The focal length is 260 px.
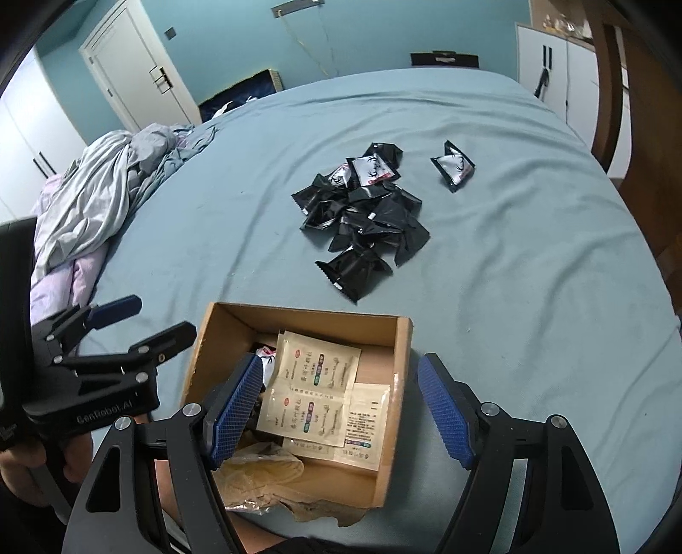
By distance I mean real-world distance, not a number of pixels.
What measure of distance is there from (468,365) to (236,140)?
726mm

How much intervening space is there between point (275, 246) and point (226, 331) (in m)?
0.142

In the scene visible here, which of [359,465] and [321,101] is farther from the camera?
[321,101]

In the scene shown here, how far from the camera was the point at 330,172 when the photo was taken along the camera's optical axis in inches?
15.24

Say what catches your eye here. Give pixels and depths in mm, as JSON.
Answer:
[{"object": "teal sheet", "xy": [532, 255], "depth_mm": 234}, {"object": "cardboard box", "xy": [403, 341], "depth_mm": 162}]

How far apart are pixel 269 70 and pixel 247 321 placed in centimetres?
179.1

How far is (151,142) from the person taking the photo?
595mm

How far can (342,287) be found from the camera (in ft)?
0.874

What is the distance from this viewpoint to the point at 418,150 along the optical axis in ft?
1.207

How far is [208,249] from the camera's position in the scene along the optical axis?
371 mm

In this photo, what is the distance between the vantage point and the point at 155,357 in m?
0.121

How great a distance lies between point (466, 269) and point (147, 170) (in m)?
0.864

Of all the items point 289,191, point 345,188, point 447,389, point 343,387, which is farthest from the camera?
point 289,191

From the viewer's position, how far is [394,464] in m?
0.182

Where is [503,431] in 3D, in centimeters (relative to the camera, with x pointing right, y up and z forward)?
(5.0, -4.3, 6.0)

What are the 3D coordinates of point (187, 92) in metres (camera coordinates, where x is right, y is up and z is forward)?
(-1.212, 1.559, 1.370)

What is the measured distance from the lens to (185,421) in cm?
6.6

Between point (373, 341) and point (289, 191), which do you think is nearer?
point (373, 341)
